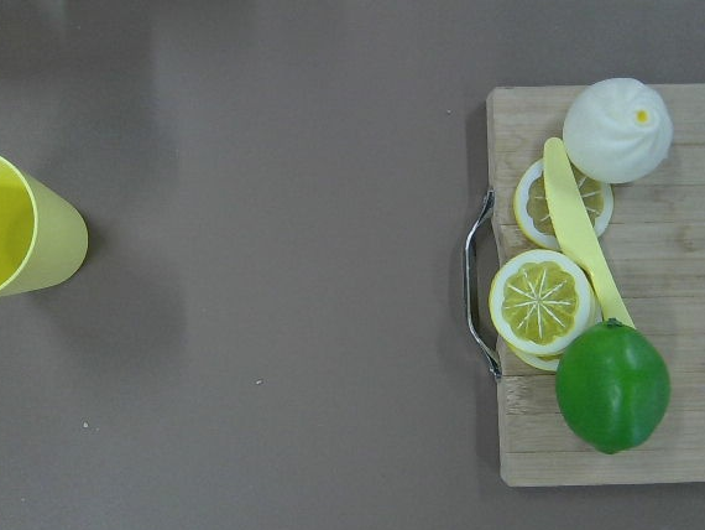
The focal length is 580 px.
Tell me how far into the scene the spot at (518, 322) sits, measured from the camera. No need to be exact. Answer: 0.33 m
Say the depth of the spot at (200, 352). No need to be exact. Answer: 0.35 m
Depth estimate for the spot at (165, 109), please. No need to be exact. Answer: 0.37 m
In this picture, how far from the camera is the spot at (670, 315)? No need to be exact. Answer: 0.35 m
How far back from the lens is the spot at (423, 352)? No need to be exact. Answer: 0.36 m
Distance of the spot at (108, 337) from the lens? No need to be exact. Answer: 0.35 m
